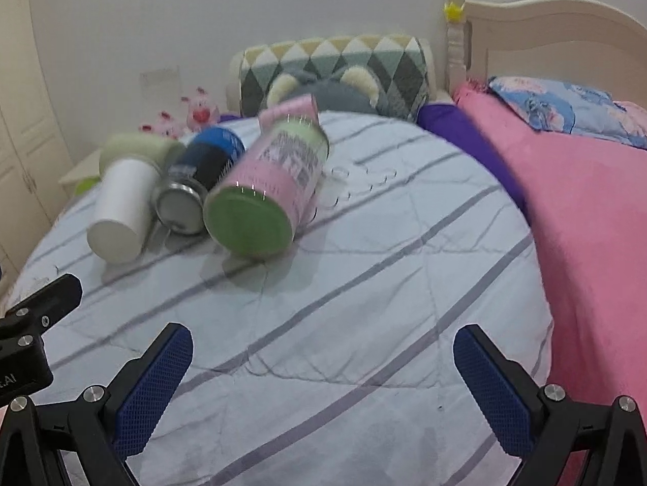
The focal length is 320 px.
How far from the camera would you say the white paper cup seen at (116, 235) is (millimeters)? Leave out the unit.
217
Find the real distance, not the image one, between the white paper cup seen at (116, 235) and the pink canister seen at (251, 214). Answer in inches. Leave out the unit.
4.9
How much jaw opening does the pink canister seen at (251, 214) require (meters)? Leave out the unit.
0.059
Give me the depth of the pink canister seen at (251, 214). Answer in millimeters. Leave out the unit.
198
